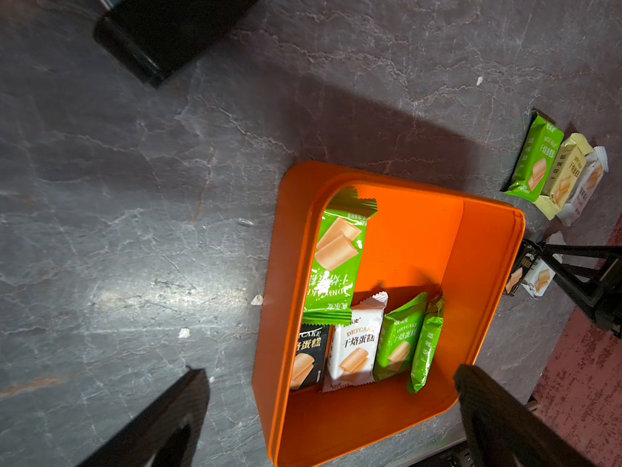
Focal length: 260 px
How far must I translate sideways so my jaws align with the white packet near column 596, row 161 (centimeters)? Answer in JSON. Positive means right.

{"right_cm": 32.5}

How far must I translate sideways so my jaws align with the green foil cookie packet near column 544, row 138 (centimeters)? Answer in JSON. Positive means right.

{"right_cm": 21.0}

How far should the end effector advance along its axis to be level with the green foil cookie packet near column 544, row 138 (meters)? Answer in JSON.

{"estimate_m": 0.209}

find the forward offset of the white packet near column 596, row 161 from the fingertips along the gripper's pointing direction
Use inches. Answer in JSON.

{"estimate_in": 10.3}

